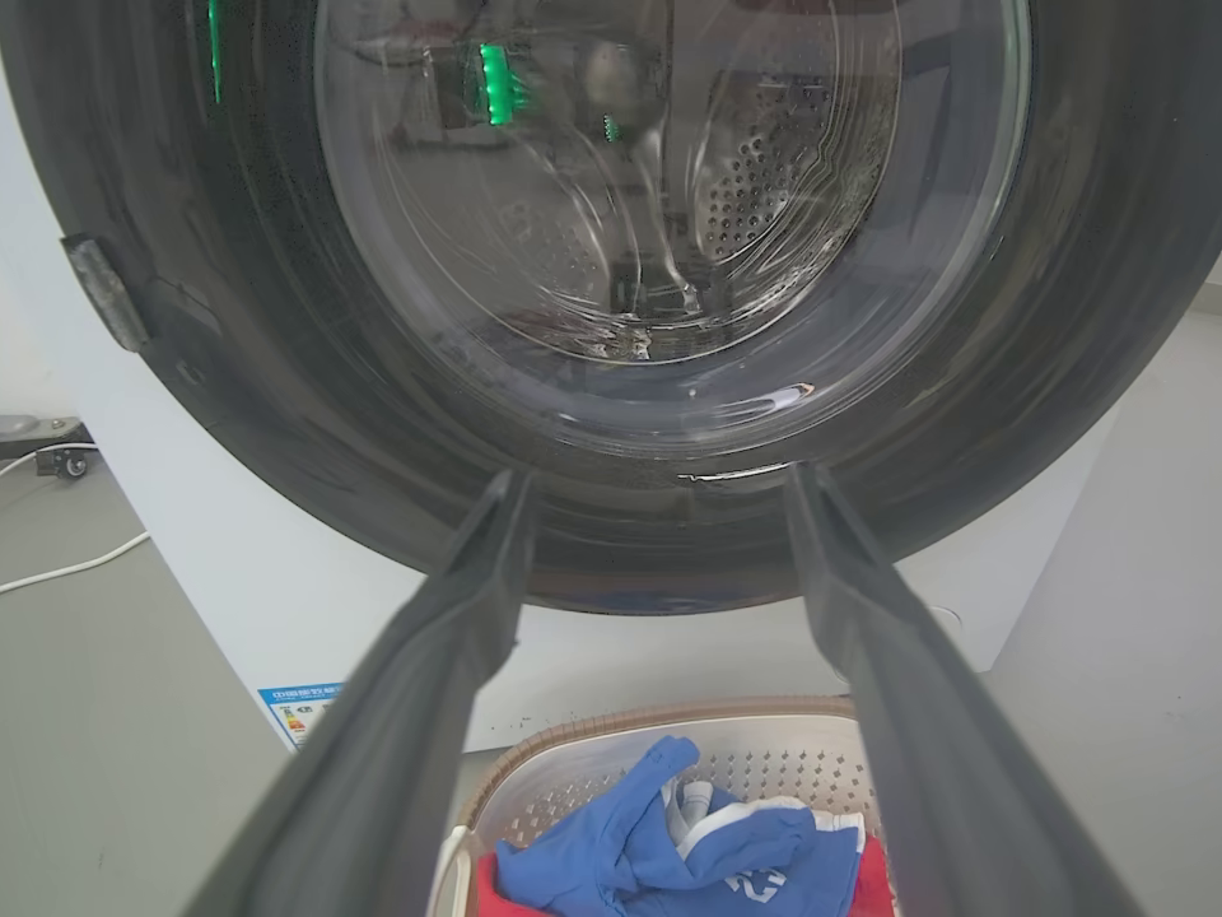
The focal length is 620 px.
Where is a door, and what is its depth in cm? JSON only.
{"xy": [1090, 317], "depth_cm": 30.5}
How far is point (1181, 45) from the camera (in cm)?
24.0
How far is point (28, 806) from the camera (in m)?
0.502
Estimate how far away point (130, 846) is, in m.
0.479
